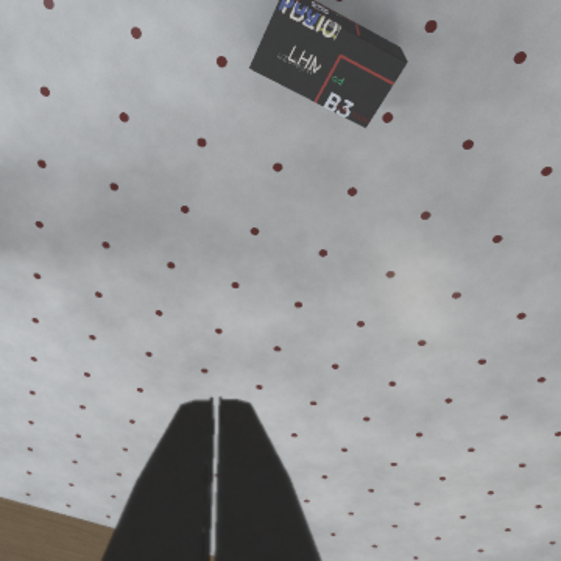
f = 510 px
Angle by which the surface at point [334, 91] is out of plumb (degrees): 90
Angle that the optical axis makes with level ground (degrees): 53
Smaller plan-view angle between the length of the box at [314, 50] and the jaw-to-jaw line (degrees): 25
